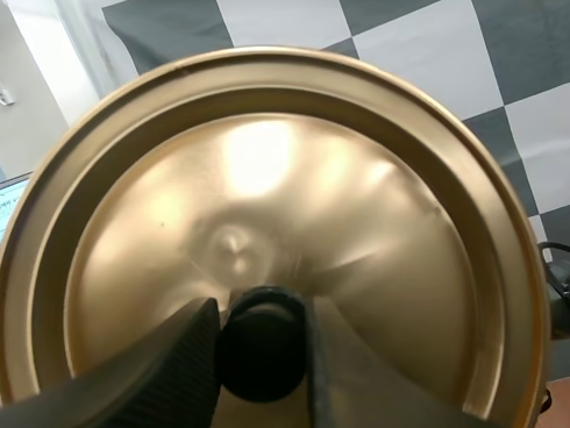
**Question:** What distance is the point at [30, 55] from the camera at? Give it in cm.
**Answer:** The camera is 406 cm from the point at [30, 55].

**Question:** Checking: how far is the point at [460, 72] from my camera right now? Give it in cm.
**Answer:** 58 cm from the camera.

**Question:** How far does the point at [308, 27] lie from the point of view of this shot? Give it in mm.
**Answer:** Approximately 606 mm.

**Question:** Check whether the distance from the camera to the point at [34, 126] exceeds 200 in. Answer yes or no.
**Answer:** No.

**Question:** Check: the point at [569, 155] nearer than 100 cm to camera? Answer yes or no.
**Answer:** Yes.

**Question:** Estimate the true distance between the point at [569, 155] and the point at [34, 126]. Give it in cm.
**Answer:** Somewhere around 463 cm.

